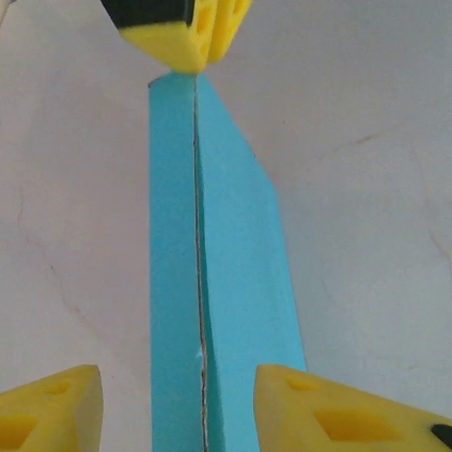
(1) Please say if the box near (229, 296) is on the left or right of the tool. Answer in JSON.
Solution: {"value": "right"}
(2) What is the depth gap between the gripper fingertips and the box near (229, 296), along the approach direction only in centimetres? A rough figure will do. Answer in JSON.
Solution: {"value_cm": 7}
